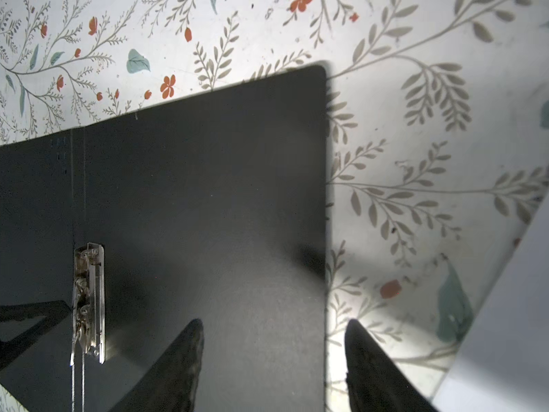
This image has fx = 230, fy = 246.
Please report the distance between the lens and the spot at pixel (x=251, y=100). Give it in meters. 0.139 meters
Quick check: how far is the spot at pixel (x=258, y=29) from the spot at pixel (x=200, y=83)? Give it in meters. 0.051 meters
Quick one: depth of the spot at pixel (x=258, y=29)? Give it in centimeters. 13.6 centimeters
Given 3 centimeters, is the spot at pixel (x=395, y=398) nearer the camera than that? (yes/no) no
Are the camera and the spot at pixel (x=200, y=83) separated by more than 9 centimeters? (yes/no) yes
